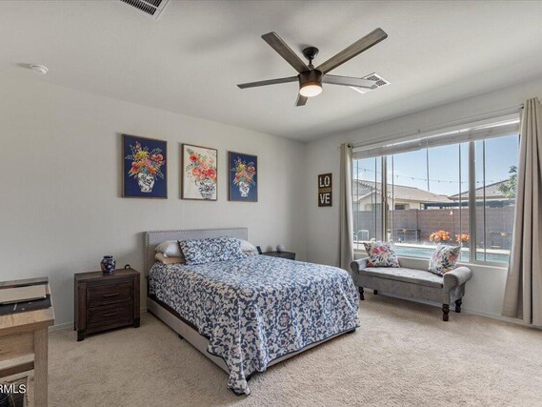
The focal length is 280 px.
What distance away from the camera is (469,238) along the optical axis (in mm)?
3848

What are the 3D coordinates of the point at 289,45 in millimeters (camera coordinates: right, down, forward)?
(153, -1363, 2433)

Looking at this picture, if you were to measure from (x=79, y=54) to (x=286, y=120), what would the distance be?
278cm

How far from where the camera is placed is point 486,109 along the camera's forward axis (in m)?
3.60

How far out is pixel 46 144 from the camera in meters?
3.04

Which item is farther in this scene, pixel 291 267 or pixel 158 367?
pixel 291 267

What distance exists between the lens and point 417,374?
232 centimetres

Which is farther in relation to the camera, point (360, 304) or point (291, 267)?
point (360, 304)

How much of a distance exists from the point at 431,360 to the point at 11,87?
4.89m

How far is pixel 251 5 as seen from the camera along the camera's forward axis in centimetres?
197

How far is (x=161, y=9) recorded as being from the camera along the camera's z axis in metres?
1.97

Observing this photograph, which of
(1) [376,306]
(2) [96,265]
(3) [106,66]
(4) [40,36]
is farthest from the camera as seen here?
(1) [376,306]

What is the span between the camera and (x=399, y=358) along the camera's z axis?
2557mm

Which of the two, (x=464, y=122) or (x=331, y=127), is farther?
(x=331, y=127)

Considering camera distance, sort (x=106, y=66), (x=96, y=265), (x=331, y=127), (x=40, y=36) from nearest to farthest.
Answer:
(x=40, y=36), (x=106, y=66), (x=96, y=265), (x=331, y=127)

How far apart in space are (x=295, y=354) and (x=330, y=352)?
1.16 ft

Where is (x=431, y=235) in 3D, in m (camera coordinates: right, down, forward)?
(2.35, 0.48, 4.20)

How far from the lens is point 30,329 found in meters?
1.23

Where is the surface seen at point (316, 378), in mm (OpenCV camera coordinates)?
(359, 1389, 2241)

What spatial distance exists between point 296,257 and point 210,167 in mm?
2544

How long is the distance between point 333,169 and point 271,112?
5.96 feet

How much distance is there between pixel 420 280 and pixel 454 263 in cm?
54

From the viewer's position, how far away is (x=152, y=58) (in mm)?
2604
